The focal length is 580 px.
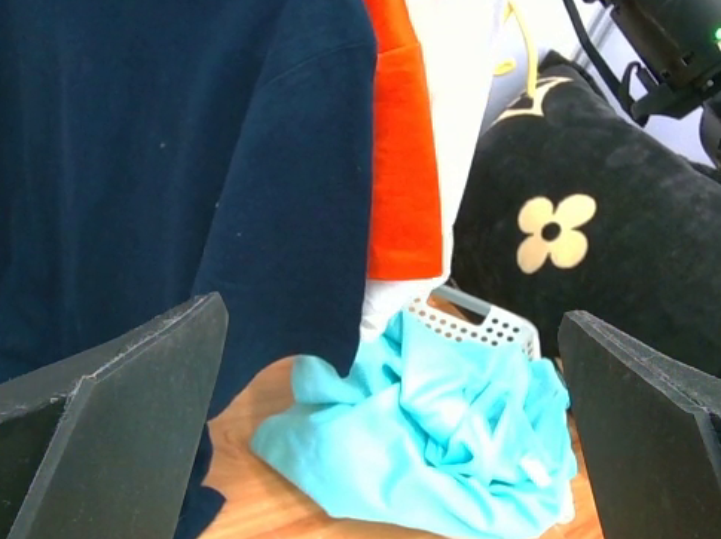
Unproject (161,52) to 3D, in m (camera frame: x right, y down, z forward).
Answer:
(-0.107, -0.117, 0.313)

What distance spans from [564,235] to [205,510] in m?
0.487

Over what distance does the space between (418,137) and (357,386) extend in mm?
278

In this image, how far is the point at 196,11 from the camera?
28.8cm

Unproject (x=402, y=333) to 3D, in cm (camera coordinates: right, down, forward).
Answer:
(4.1, 6.2, 57.3)

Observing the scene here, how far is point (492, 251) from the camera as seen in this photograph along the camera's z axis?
0.762m

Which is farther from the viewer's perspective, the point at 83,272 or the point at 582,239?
the point at 582,239

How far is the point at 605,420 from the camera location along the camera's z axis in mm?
116

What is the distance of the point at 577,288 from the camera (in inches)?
26.40

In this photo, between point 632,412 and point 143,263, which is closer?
point 632,412

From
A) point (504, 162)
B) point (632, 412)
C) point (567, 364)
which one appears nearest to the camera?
point (632, 412)

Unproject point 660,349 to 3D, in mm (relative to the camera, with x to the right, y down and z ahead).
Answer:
(318, 85, 598)

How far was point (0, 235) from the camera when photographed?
480 mm

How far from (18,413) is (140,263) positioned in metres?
0.329

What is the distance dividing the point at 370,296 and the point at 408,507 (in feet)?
0.666

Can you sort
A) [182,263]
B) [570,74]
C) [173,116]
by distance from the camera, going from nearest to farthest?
1. [173,116]
2. [182,263]
3. [570,74]

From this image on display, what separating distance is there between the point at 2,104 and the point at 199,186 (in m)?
0.196

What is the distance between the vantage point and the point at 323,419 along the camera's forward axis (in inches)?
20.27

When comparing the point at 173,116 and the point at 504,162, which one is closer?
the point at 173,116

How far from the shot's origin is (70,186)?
39.1 cm

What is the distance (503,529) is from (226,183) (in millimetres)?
364

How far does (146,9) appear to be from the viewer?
1.001ft

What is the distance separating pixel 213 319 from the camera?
0.476 ft
